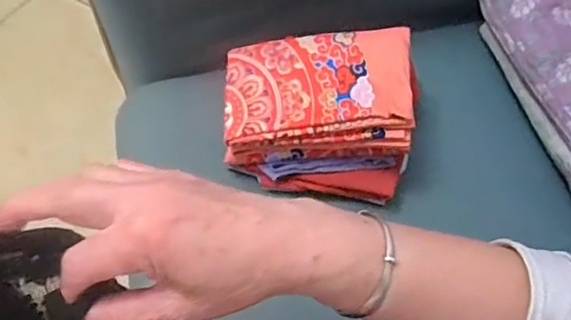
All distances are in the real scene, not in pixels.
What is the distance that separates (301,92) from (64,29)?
84.5cm

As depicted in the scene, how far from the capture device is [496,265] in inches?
12.70

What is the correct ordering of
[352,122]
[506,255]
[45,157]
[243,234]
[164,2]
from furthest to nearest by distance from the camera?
[45,157] → [164,2] → [352,122] → [506,255] → [243,234]

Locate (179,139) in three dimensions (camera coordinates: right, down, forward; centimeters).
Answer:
(-13.3, -2.4, 76.4)

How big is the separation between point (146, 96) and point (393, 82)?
32.1 centimetres

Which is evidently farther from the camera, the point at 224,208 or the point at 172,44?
the point at 172,44

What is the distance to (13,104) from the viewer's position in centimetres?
120.8

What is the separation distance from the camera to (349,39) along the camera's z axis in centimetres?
63.7

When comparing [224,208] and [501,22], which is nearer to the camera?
[224,208]

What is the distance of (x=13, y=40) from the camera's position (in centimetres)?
129.9

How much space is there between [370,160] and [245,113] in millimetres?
143

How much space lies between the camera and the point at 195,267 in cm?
27.8

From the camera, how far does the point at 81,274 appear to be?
0.285 meters

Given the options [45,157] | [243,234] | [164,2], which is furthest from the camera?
[45,157]

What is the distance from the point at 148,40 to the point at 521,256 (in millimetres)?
509

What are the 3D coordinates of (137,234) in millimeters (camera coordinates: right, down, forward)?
(-68, 35, 275)

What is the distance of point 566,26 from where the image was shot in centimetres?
66.5

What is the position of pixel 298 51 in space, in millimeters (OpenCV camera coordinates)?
(15, -116, 646)

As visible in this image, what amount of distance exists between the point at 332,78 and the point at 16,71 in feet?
2.860

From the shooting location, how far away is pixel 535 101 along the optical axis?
66.3cm

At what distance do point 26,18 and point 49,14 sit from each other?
0.161 ft

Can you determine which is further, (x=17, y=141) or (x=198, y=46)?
(x=17, y=141)

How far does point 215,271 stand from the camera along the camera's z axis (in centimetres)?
28.0
